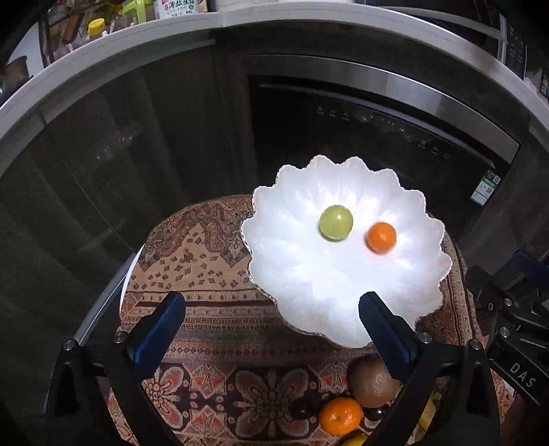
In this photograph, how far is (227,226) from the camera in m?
0.34

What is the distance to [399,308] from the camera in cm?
22.1

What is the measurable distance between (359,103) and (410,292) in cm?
33.6

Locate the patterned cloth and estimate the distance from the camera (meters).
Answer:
[212, 253], 0.311 meters

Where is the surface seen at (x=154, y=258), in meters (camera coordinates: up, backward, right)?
(-0.041, -0.305, -0.191)

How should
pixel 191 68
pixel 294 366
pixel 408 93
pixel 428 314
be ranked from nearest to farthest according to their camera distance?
pixel 428 314 < pixel 294 366 < pixel 408 93 < pixel 191 68

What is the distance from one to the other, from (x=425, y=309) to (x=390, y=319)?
172 mm

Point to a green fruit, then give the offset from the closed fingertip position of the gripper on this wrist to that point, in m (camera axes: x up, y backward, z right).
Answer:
(336, 222), offset (0.050, -0.147, 0.088)

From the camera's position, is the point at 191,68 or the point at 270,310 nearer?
the point at 270,310

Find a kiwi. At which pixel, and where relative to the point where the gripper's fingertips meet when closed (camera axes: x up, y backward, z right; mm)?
(372,380), offset (-117, -29, 104)

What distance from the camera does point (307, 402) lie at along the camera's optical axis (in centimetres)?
18.5

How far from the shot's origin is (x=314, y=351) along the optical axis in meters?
0.22

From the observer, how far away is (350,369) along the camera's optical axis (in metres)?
0.20

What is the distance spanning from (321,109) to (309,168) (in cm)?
16.1

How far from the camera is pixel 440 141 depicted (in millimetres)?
270

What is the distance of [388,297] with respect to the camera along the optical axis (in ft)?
0.79

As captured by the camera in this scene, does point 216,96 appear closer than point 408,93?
No

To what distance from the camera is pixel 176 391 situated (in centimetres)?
18.9

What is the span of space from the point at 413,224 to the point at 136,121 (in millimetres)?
482

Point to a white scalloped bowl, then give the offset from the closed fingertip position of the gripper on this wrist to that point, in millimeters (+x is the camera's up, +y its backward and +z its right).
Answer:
[426,291], offset (-40, -77, 197)

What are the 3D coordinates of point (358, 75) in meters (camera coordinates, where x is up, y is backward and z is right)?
(0.280, -0.273, 0.153)
